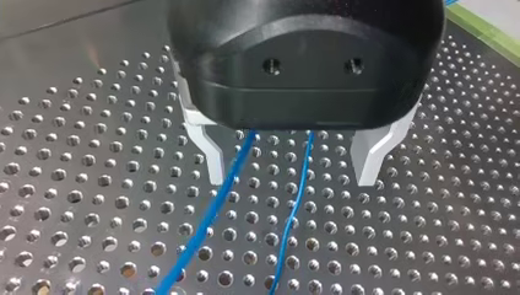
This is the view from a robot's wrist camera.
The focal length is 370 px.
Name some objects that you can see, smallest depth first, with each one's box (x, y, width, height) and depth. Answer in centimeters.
1. blue cable: [270, 132, 44, 163]; 29.4 cm
2. green tape strip: [446, 4, 74, 64]; 46.7 cm

